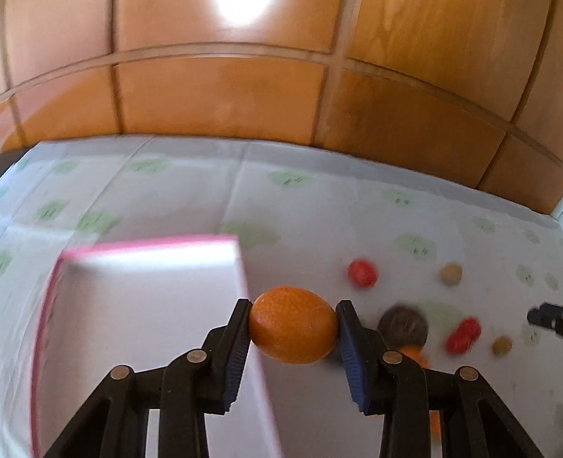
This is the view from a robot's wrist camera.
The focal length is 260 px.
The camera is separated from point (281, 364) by 7.4 in.
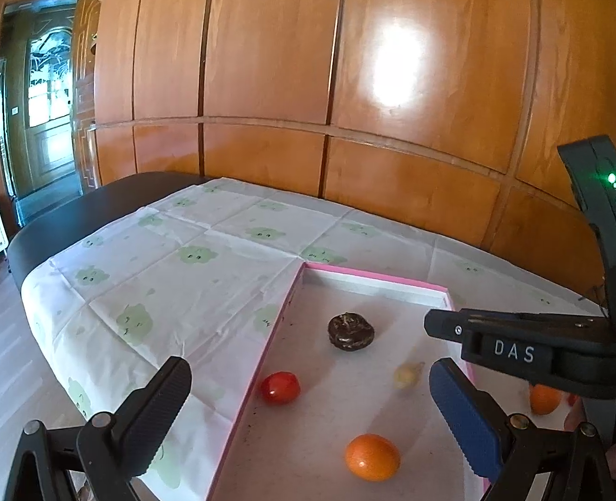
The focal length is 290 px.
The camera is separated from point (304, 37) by 19.5 in.
